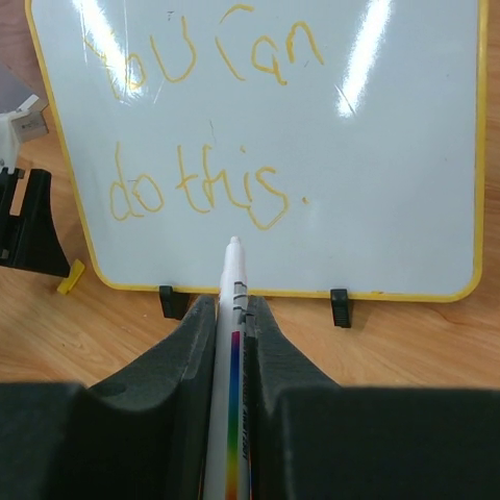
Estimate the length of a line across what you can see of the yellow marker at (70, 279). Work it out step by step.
Real size ≈ 4.1 cm
Endpoints: (61, 293), (82, 262)
Size in pixels = √((82 - 61)² + (293 - 262)²) = 37 px
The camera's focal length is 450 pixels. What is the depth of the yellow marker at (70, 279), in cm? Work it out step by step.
Distance = focal length · real size / size in pixels = 450 · 4.1 / 37 = 49.9 cm
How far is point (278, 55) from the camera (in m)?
0.31
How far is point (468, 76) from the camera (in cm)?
27.3
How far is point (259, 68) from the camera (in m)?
0.32
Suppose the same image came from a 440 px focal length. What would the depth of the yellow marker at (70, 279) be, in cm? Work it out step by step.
Distance = focal length · real size / size in pixels = 440 · 4.1 / 37 = 48.8 cm
